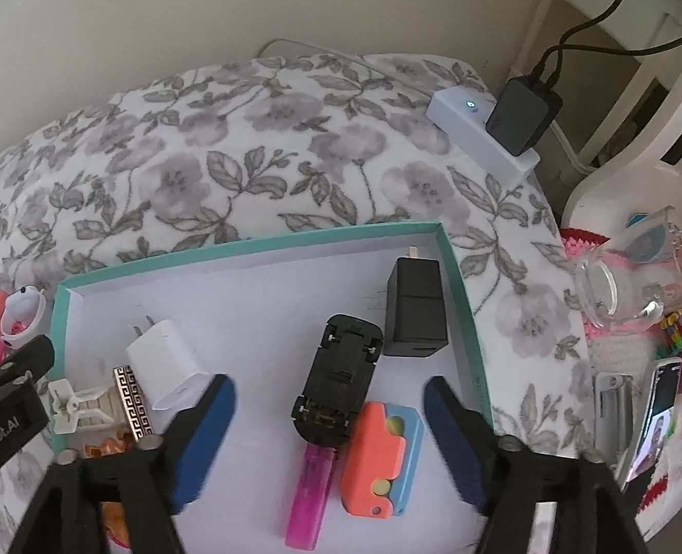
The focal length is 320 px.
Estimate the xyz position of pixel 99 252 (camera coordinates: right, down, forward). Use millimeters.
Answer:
(-202, -23, 209)

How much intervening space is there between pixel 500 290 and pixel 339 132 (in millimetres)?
195

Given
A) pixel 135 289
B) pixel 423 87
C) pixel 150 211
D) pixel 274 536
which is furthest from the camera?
pixel 423 87

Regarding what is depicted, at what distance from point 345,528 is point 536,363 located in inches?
7.04

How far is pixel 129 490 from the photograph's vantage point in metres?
0.046

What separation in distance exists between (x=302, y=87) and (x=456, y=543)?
1.419 feet

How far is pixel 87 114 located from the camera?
0.969ft

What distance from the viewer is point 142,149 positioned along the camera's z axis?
0.261 metres

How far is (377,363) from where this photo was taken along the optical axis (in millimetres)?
195

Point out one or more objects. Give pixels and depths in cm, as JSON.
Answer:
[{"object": "black adapter", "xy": [524, 116], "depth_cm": 20.2}, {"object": "pink lighter", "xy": [309, 498], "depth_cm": 15.3}, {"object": "white charger", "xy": [164, 364], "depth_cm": 16.1}, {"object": "teal-rimmed white box", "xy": [239, 246], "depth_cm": 19.3}, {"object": "patterned bar", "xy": [132, 400], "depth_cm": 15.7}, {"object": "white power strip", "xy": [481, 137], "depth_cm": 24.9}]

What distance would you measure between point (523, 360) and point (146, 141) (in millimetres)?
401

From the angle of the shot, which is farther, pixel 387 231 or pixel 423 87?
pixel 423 87

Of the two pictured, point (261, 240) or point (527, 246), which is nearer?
point (261, 240)

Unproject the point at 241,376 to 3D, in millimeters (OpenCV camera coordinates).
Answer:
(-63, 63, 188)

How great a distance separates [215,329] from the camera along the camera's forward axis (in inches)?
7.80

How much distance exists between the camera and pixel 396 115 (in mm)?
285

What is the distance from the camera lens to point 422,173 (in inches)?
10.16

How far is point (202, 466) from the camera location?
2.72 inches
